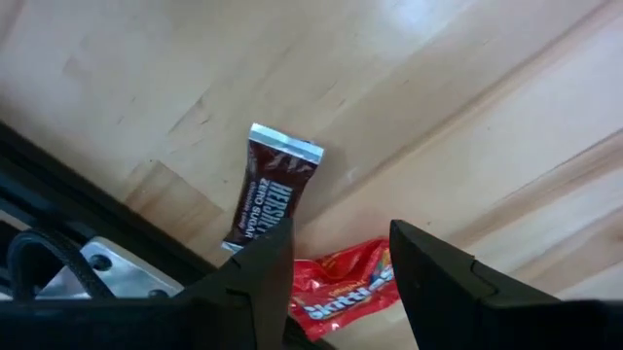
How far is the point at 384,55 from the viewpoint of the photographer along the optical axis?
0.395 feet

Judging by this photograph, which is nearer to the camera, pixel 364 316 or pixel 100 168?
pixel 100 168

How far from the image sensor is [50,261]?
0.15 m

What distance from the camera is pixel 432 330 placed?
7.6 centimetres

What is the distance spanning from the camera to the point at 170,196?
0.498 ft

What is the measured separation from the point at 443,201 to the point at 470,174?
0.060 ft

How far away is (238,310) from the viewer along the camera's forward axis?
5.0 cm

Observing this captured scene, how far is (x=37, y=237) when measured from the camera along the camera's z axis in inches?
5.03

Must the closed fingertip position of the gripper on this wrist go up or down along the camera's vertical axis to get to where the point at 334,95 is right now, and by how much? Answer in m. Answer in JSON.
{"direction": "up", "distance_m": 0.052}

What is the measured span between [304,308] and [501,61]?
149 millimetres

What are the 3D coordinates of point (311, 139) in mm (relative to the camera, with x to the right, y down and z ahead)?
(-1, -17, 137)

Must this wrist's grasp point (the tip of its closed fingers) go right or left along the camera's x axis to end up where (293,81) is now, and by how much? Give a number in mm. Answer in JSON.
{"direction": "left", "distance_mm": 18}

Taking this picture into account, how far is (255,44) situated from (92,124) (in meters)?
0.08

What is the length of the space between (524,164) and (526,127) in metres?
0.02

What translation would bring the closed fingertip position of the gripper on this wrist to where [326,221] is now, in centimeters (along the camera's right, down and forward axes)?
(-0.4, 0.3, 5.1)

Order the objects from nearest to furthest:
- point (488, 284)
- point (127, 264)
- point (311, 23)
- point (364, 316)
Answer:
point (488, 284)
point (311, 23)
point (127, 264)
point (364, 316)

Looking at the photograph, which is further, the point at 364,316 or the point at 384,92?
the point at 364,316

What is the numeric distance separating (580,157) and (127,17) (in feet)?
0.65

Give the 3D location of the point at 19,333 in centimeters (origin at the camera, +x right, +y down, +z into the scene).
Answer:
(-3.4, 1.8, 3.6)

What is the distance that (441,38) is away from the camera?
0.385ft

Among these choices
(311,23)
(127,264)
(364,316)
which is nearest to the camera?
(311,23)

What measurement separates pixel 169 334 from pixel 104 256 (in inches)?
4.96

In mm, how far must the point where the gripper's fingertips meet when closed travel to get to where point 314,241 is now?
60

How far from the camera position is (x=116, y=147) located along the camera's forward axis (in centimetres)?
13.9

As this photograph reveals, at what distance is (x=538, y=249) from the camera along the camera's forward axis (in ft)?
0.56

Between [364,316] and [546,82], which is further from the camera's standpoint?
[364,316]

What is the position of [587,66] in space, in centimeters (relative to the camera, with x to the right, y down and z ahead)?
(10.7, -4.4, 12.3)
